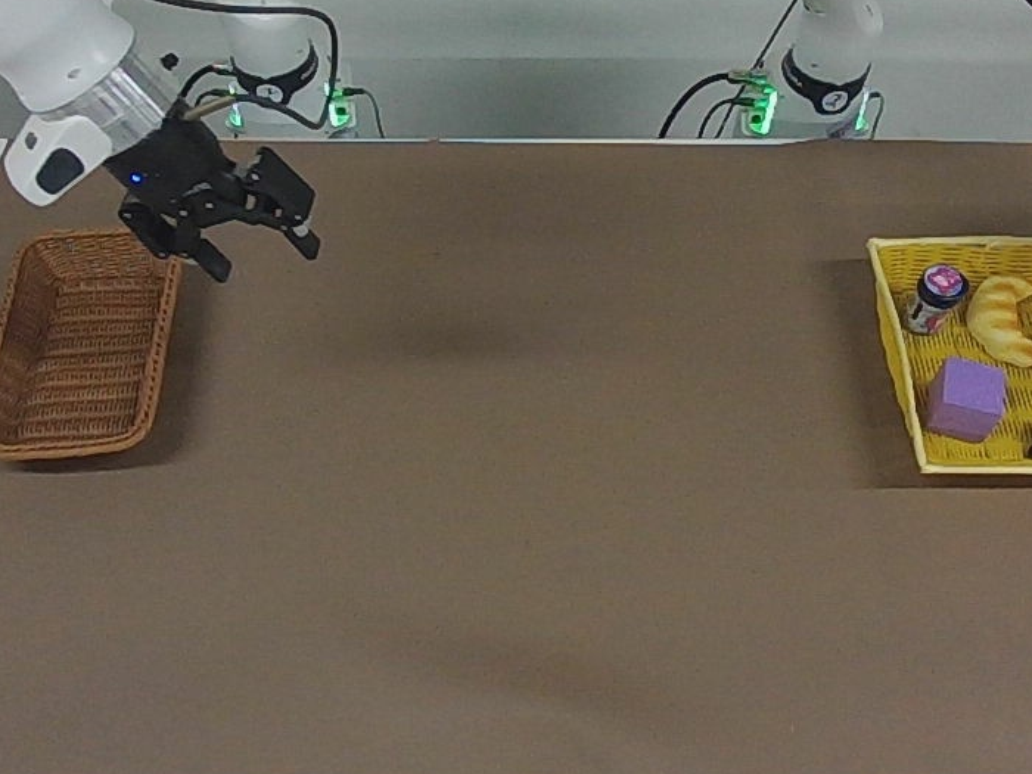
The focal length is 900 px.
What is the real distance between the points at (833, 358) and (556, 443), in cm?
34.1
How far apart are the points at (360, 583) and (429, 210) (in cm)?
49.3
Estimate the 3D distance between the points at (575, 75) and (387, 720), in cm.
146.0
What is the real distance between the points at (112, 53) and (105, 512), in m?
0.527
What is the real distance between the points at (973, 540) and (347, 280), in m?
0.748
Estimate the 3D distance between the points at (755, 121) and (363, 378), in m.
0.765
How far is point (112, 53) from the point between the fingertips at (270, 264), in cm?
22.4
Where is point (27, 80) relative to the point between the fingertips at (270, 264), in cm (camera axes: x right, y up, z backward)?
-9.8, 10.7, 19.3
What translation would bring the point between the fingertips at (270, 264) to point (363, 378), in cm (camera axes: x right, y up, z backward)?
3.0, -11.6, -25.8
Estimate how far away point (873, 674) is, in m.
0.839
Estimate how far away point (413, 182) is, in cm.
120.5
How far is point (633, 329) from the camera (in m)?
1.067
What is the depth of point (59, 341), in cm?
102.8
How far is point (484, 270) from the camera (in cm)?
111.5
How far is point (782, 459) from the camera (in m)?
0.969
